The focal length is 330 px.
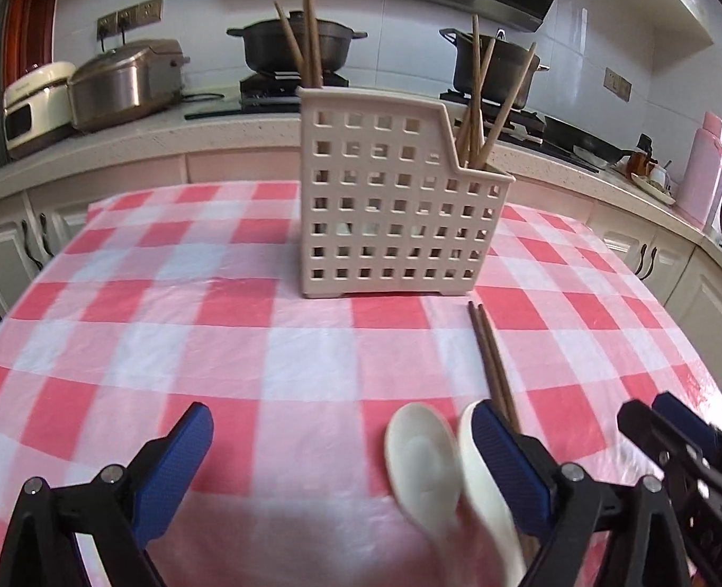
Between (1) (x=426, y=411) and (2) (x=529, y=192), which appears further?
(2) (x=529, y=192)

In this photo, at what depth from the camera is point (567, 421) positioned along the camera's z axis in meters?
0.175

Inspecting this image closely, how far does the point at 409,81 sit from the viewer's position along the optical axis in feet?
2.817

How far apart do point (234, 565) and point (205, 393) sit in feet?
0.326

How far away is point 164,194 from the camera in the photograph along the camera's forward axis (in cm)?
40.2

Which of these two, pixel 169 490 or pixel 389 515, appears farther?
pixel 389 515

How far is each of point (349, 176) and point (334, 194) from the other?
15 millimetres

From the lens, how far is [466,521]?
12.5 centimetres

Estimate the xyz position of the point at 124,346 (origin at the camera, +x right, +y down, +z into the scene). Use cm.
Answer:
(-16.5, 3.4, 18.4)

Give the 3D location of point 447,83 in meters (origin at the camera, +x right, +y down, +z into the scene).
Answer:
(0.284, -0.675, 0.868)

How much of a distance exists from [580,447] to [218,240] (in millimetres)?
354

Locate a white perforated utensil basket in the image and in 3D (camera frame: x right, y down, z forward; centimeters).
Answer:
[387, 200], at (1.7, -5.9, 20.3)

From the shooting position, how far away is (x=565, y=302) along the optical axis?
28.5 centimetres

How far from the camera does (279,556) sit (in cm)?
10.5

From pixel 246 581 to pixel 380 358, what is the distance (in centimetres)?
15.1

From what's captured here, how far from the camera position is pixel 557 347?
23.1 cm

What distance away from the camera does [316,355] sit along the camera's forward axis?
0.659ft

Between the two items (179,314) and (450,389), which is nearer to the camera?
(450,389)
